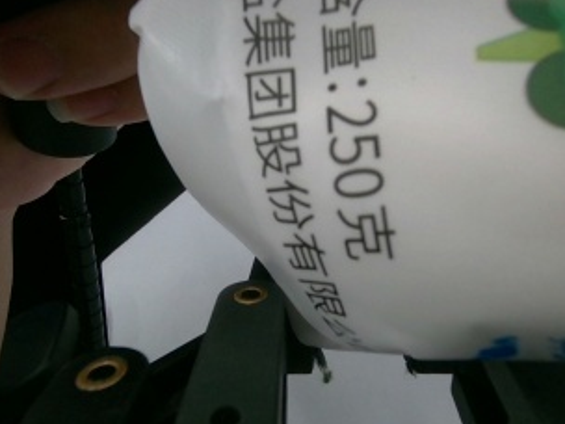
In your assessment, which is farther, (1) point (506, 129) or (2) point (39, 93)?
(2) point (39, 93)

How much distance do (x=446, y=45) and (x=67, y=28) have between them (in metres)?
0.08

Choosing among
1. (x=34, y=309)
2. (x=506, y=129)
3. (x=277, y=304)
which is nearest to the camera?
(x=506, y=129)

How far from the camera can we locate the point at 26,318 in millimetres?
338

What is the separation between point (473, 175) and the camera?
43 millimetres

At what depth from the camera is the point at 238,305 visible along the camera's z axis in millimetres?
78

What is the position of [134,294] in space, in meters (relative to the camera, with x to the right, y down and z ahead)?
(-0.119, 0.067, 0.339)

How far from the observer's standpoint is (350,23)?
0.05 m

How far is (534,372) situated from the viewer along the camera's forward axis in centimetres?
5.8

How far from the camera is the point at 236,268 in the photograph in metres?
0.28

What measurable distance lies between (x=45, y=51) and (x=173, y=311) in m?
0.23

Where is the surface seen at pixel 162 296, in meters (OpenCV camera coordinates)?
(-0.090, 0.064, 0.314)

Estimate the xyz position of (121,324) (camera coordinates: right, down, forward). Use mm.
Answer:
(-123, 86, 322)

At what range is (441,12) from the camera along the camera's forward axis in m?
0.04

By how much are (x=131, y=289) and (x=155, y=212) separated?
100 millimetres

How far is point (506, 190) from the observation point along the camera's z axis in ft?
0.14

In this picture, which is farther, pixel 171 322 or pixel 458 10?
pixel 171 322

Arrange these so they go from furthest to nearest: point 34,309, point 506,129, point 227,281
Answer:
1. point 34,309
2. point 227,281
3. point 506,129

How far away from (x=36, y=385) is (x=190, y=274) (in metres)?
0.12

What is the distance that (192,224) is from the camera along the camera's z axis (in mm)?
363

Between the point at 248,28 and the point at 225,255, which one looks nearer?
the point at 248,28
